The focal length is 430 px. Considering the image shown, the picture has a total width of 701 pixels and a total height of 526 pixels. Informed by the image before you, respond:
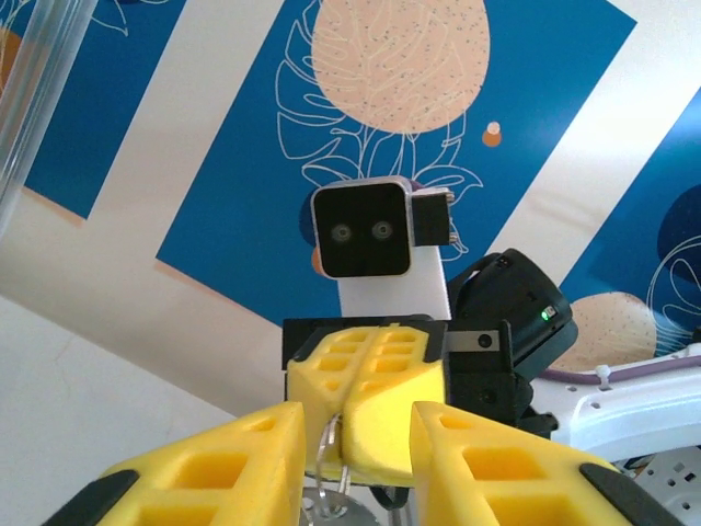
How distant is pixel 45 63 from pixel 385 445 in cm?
68.0

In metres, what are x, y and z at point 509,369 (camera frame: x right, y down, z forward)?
(0.069, 0.047, 0.186)

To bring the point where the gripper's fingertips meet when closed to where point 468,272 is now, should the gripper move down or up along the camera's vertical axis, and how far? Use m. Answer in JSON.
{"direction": "up", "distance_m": 0.028}

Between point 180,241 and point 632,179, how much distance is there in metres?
0.661

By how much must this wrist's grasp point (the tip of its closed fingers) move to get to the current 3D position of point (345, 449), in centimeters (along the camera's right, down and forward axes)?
(-0.3, 1.3, 1.5)

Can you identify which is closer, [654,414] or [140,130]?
[654,414]

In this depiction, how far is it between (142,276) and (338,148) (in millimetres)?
350

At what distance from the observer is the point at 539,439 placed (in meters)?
0.072

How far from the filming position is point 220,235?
631 mm

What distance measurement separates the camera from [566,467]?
0.063 m

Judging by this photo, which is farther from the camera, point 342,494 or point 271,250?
point 271,250

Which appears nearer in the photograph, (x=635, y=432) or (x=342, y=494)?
(x=342, y=494)

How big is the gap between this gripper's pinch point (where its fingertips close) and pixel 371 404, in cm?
2.0

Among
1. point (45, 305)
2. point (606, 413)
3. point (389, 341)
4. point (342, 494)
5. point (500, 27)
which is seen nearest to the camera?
point (342, 494)

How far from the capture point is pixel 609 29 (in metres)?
0.568

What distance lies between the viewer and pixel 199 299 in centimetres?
65.2

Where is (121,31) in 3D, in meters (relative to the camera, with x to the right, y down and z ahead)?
(-0.308, -0.309, 0.571)

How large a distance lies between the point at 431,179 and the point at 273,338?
335 millimetres

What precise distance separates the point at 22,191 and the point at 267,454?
0.731m

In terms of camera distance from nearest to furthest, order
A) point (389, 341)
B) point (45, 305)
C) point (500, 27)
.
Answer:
point (389, 341) < point (500, 27) < point (45, 305)

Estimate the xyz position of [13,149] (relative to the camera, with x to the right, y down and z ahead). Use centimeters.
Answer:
(-46.5, -15.5, 58.7)

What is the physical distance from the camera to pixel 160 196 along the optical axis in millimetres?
619

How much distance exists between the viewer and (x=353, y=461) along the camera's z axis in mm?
108

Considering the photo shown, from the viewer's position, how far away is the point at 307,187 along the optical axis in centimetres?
61.6

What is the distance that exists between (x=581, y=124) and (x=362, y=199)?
54.1cm

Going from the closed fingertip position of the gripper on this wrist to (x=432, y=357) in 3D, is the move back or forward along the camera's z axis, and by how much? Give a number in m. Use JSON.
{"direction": "forward", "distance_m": 0.043}

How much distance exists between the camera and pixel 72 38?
564 millimetres
